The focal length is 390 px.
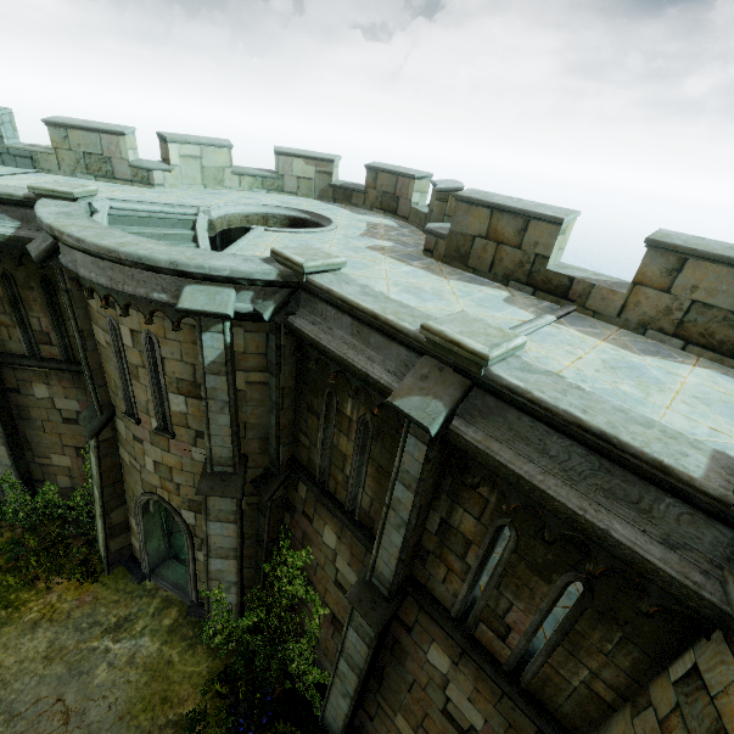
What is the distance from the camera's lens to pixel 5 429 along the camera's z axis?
38.5 feet

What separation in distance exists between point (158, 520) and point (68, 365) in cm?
511

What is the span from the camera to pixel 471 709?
646 cm

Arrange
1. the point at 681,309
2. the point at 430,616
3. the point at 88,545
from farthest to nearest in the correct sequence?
the point at 88,545 → the point at 430,616 → the point at 681,309

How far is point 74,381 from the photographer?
11.4 m

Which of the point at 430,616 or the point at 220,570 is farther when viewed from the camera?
the point at 220,570

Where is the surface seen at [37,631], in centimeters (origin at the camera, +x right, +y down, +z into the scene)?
(-886, 710, 1041)

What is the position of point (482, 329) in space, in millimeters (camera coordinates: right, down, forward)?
(1425, -464, 4787)

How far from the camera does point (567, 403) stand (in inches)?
157

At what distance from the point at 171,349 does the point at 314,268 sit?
3513mm

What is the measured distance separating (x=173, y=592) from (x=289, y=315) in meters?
10.0

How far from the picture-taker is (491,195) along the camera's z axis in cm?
803

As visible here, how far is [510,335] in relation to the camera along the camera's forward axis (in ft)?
15.5

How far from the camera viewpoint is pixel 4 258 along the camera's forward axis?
32.0 feet

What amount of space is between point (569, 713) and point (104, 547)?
1214 cm

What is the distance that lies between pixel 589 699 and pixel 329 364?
588 cm

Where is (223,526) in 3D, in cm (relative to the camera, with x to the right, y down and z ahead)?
(-338, 376, 915)

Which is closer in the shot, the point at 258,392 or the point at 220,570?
the point at 258,392

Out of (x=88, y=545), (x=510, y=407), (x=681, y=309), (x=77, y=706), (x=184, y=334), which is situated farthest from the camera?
(x=88, y=545)

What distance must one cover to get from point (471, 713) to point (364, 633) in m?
2.14

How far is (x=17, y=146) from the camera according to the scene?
11.6 m

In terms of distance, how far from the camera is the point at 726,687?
333cm
